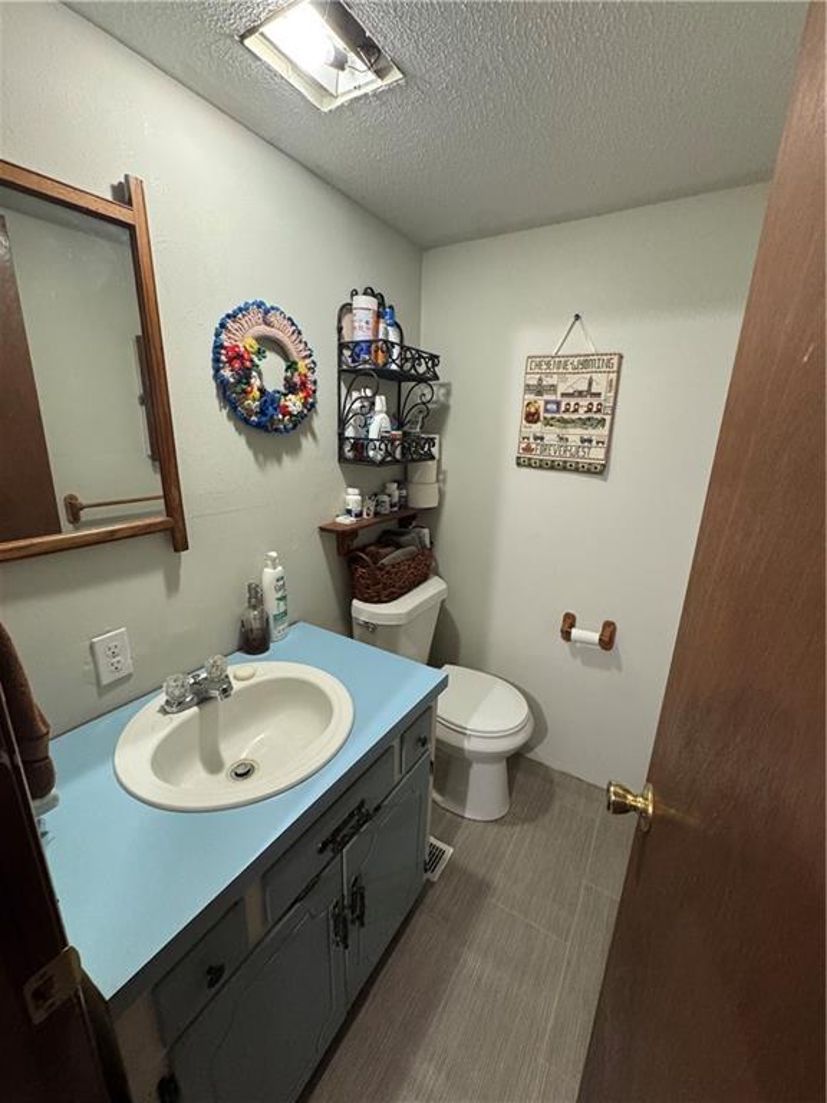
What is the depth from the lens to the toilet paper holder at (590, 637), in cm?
165.6
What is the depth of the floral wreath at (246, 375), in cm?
118.0
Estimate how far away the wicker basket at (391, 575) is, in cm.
160.4
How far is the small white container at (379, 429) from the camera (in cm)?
148.6
